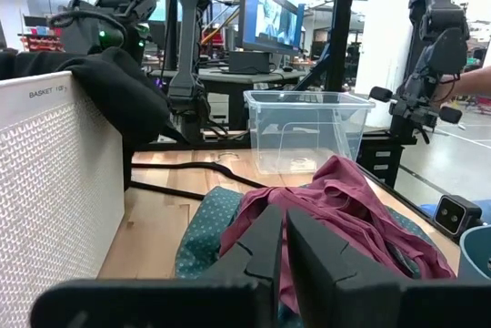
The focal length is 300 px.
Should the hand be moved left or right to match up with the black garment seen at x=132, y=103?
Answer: left
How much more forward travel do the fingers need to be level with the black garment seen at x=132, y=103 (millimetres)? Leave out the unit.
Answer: 189
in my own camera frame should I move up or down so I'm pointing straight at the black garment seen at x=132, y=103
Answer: up
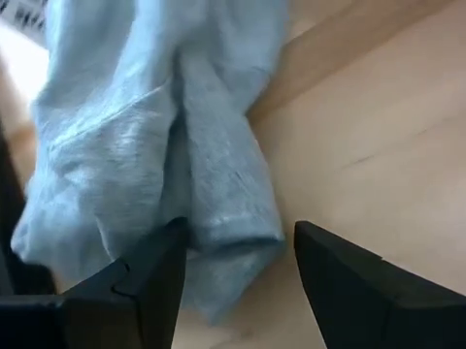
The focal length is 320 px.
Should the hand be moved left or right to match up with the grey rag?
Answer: left
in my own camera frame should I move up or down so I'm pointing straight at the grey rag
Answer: up
